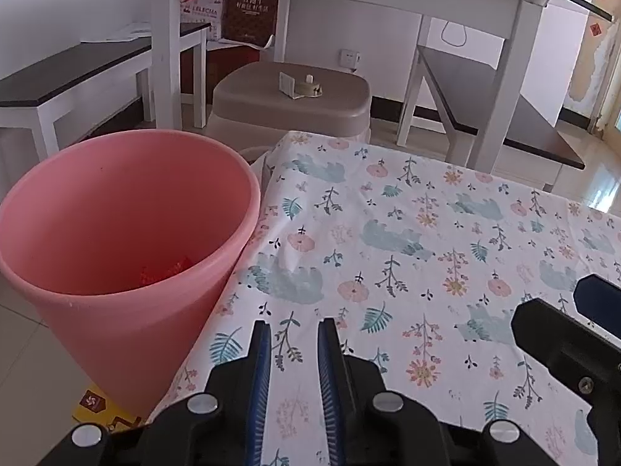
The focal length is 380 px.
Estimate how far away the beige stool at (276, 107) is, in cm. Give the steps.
True size ≈ 25.9 cm
Opposite edges: (212, 107), (369, 107)
Size in pixels = 369 - 212 = 157 px
Depth = focal length · true size / size in pixels = 380 · 25.9 / 157 = 62.7 cm
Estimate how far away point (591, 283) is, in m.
0.126
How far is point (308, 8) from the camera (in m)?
1.490
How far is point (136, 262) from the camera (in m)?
0.399
